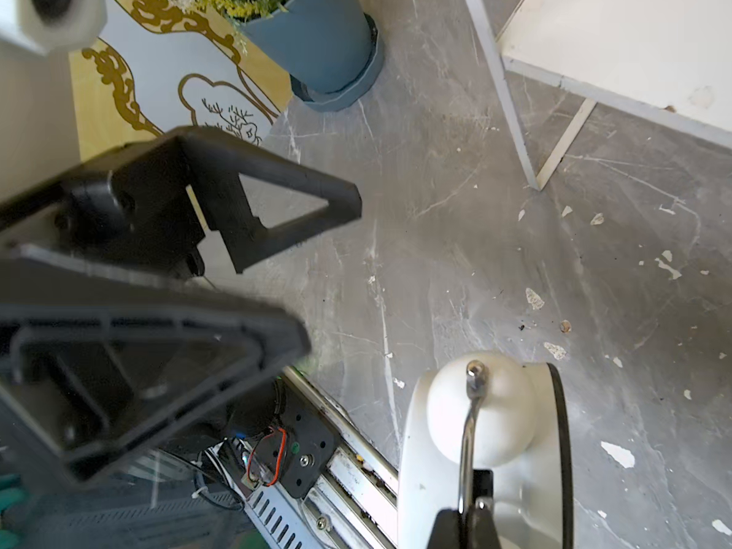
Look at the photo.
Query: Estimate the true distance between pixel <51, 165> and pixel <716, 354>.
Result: Around 0.394m, point to point.
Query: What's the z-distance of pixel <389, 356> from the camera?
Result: It's roughly 0.411m from the lens.
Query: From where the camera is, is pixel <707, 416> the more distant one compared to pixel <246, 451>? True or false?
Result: False
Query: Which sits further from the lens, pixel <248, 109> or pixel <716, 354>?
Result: The farther one is pixel <248, 109>.
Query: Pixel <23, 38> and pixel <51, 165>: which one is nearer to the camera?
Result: The nearer one is pixel <23, 38>.
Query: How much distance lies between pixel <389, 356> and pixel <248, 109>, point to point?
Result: approx 0.436m
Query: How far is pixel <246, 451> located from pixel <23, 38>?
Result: Approximately 0.387m.
